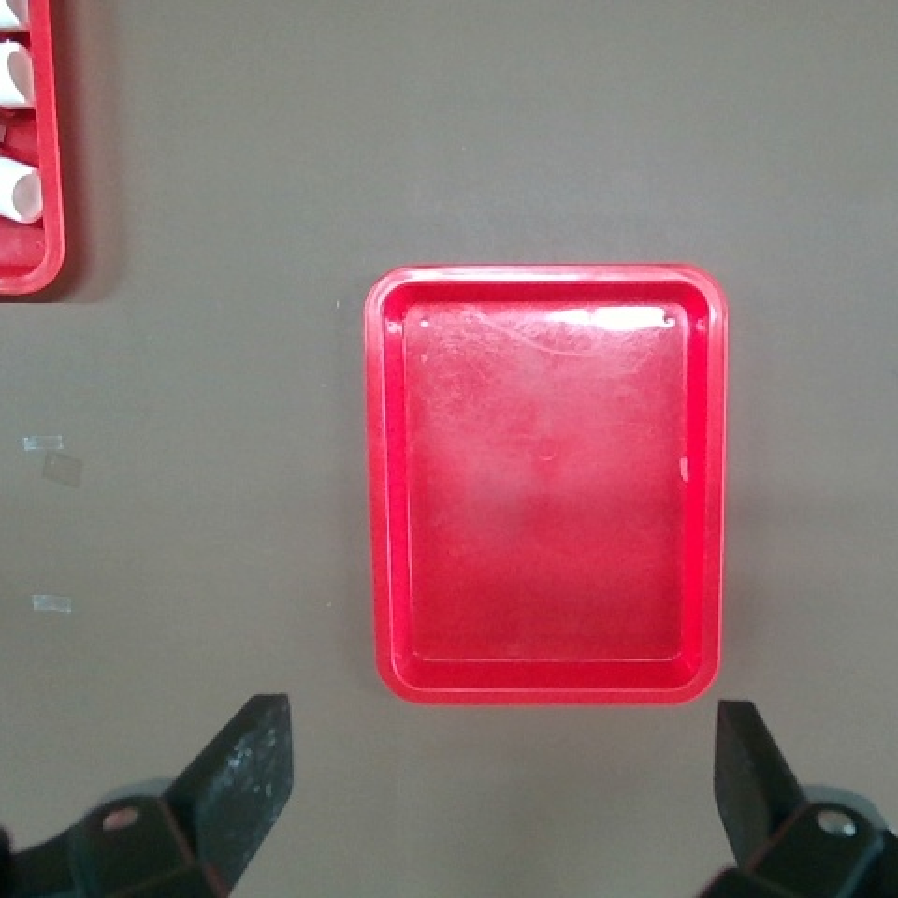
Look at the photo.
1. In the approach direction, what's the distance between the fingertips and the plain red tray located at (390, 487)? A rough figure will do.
about 15 inches
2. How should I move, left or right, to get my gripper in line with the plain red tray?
left
